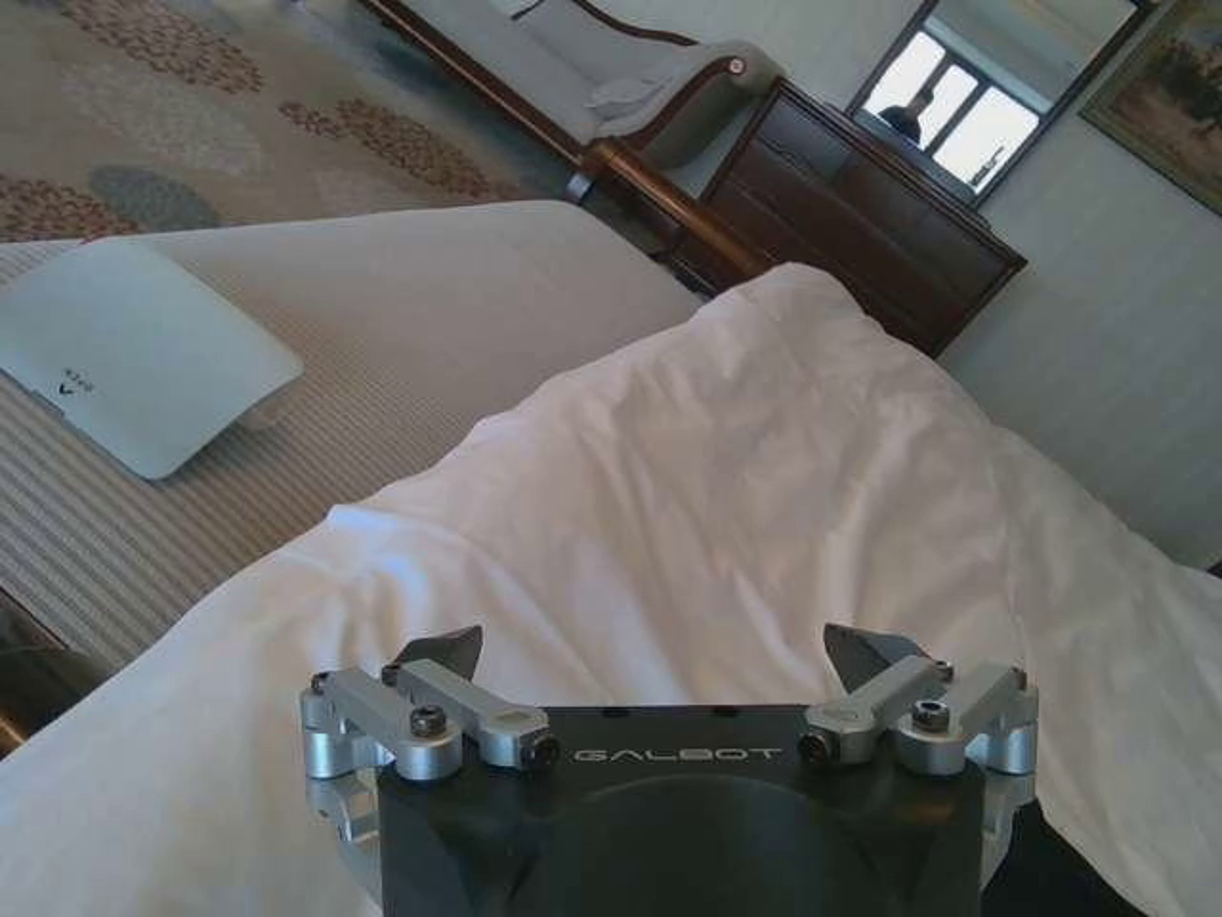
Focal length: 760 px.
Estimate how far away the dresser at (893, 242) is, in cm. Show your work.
Real span ≈ 108.7 cm
Opposite edges: (739, 140), (984, 303)
Span in the image = √((984 - 739)² + (303 - 140)²) = 294 px
Depth = focal length × real span / span in the image = 760 × 108.7 / 294 = 281.0 cm
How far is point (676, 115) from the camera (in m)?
2.665
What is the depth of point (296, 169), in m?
1.989
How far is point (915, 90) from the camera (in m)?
2.929
